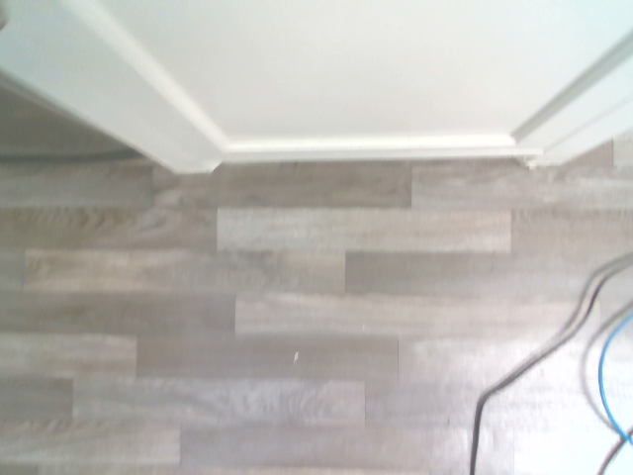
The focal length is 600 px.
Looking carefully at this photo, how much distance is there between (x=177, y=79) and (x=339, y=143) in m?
0.286

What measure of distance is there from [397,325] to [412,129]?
32.7 centimetres

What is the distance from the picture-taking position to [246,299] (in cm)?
92.5

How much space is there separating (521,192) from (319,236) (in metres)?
0.313

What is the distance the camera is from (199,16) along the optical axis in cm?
41.9

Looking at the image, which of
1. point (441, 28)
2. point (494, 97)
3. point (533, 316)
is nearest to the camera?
point (441, 28)

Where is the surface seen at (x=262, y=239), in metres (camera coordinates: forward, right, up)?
(0.926, -0.085, -0.012)

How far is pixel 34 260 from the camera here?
3.078 feet

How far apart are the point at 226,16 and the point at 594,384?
30.58 inches

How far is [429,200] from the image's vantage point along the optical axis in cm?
92.0

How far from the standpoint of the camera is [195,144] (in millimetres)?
748

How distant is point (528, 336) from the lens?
909 millimetres

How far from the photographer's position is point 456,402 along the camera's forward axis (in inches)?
35.84

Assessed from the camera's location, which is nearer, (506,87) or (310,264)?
(506,87)

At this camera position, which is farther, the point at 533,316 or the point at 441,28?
the point at 533,316

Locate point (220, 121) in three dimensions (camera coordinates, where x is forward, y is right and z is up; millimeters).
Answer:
(681, -111, 126)

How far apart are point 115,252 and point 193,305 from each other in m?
0.146

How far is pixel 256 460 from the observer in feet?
3.015

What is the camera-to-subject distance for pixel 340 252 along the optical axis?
0.922 m

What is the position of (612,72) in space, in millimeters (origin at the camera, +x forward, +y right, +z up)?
(495, 241, 131)

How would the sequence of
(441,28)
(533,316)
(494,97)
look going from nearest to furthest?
1. (441,28)
2. (494,97)
3. (533,316)

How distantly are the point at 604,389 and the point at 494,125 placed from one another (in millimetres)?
463

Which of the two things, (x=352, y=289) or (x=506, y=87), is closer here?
(x=506, y=87)
